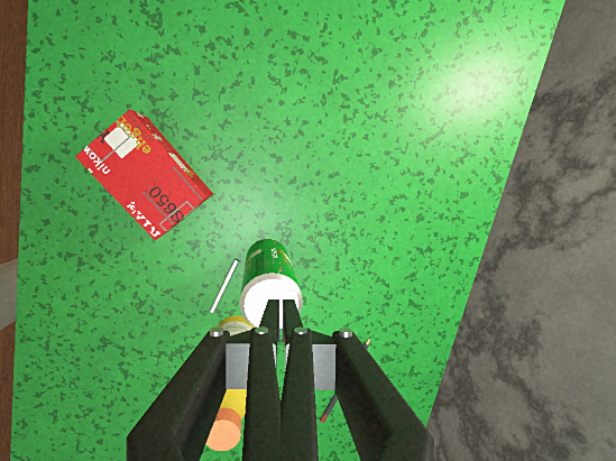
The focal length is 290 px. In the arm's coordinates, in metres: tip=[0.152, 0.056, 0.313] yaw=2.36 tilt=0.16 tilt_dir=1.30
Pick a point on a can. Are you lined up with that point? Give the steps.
Can: pixel (267, 280)
Where the gripper would land: (267, 228)
Offset right in the picture ≈ -0.004 m
Offset up in the picture ≈ -0.018 m
Picture right, in the arm's axes = (cos(yaw), sin(yaw)) = (cos(2.36), sin(2.36)) = (-0.710, 0.704)
Picture up, in the arm's axes = (-sin(yaw), cos(yaw)) = (-0.704, -0.710)
Move = offset right × picture right + offset up × picture up = -0.004 × (-0.710, 0.704) + (-0.018) × (-0.704, -0.710) = (0.016, 0.010) m
Goal = tip + move = (0.152, 0.056) + (0.016, 0.010) = (0.168, 0.066) m
Distance to move = √(0.016² + 0.010²) = 0.019 m
Lined up (within 0.02 m)? 0.019 < 0.02, so yes
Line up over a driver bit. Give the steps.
Driver bit: pixel (223, 285)
Where the gripper would land: (267, 228)
Offset right in the picture ≈ -0.055 m
Offset up in the picture ≈ -0.072 m
Picture right, in the arm's axes = (cos(yaw), sin(yaw)) = (cos(2.36), sin(2.36)) = (-0.710, 0.704)
Picture up, in the arm's axes = (-sin(yaw), cos(yaw)) = (-0.704, -0.710)
Move = offset right × picture right + offset up × picture up = -0.055 × (-0.710, 0.704) + (-0.072) × (-0.704, -0.710) = (0.090, 0.012) m
Goal = tip + move = (0.152, 0.056) + (0.090, 0.012) = (0.242, 0.068) m
Distance to move = √(0.090² + 0.012²) = 0.091 m
Lined up to begin with (within 0.02 m)? 0.091 ≥ 0.02, so no
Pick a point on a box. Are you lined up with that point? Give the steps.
Box: pixel (145, 173)
Where the gripper would land: (267, 228)
Offset right in the picture ≈ -0.125 m
Offset up in the picture ≈ 0.066 m
Picture right, in the arm's axes = (cos(yaw), sin(yaw)) = (cos(2.36), sin(2.36)) = (-0.710, 0.704)
Picture up, in the arm's axes = (-sin(yaw), cos(yaw)) = (-0.704, -0.710)
Move = offset right × picture right + offset up × picture up = -0.125 × (-0.710, 0.704) + 0.066 × (-0.704, -0.710) = (0.042, -0.135) m
Goal = tip + move = (0.152, 0.056) + (0.042, -0.135) = (0.194, -0.079) m
Distance to move = √(0.042² + (-0.135)²) = 0.141 m
Lined up (within 0.02 m)? 0.141 ≥ 0.02, so no
